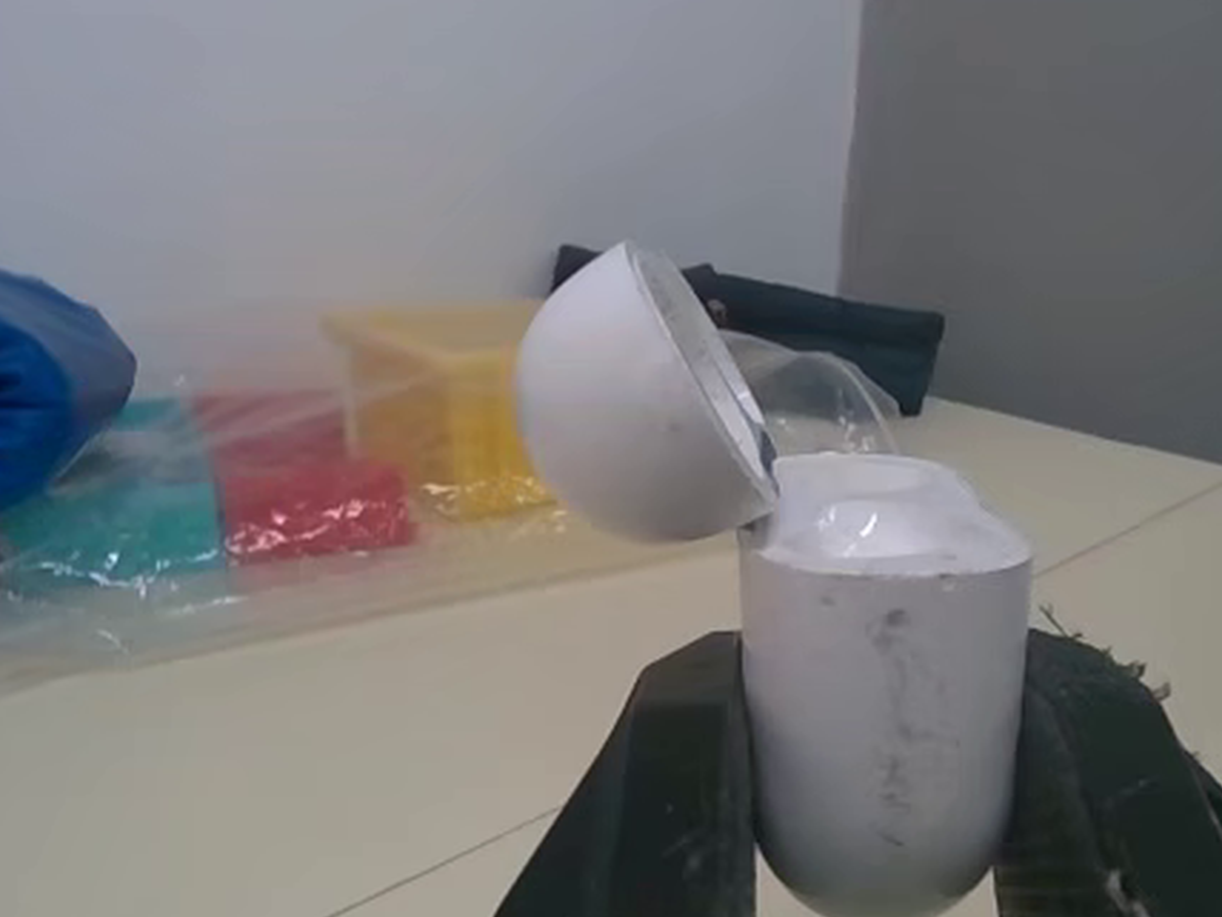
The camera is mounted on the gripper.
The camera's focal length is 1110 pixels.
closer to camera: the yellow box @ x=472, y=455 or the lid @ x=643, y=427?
It looks like the lid is nearer.
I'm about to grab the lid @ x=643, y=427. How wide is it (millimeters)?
Close to 16mm.
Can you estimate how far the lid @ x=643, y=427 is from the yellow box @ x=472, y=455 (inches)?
They're about 16.6in apart.
